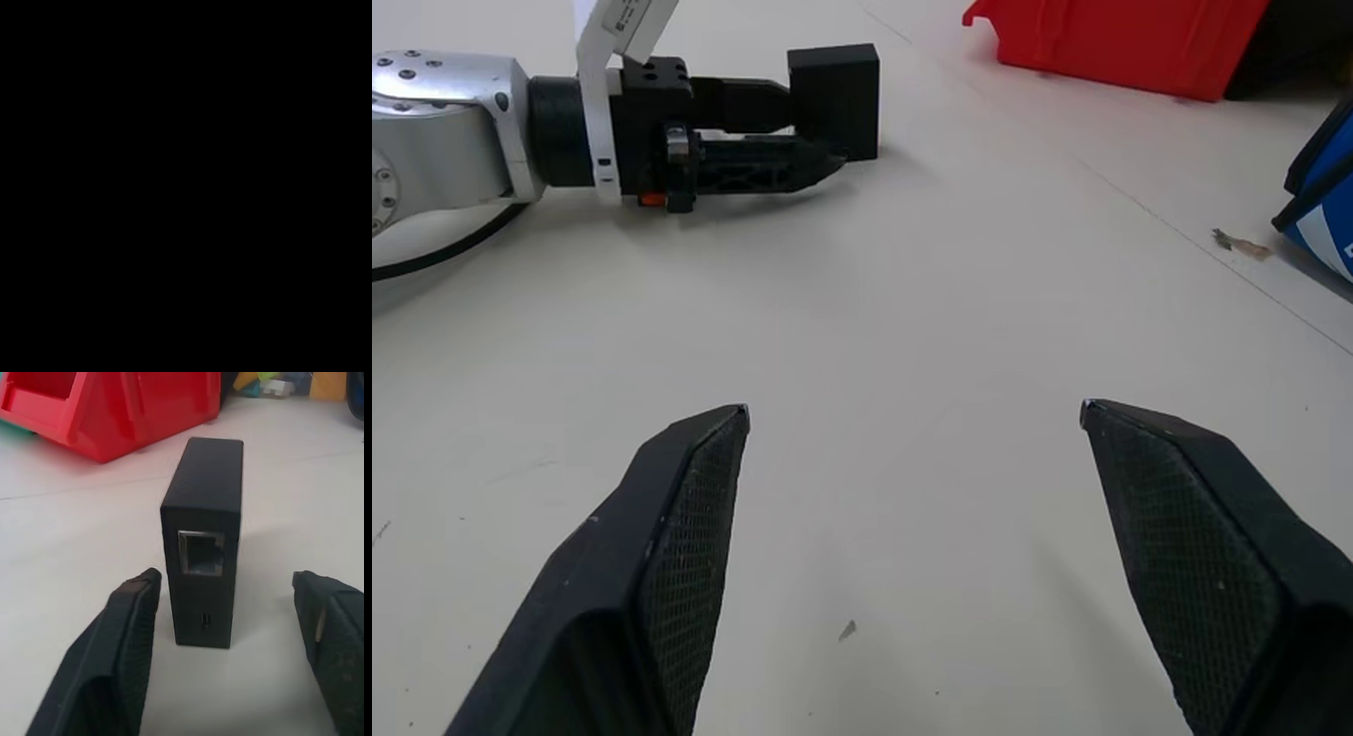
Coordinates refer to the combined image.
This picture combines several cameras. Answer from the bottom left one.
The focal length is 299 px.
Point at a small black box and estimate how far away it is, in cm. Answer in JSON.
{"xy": [203, 535], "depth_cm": 7.8}
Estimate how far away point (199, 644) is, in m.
0.103
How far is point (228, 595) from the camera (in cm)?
9.0
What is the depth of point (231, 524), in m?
0.075
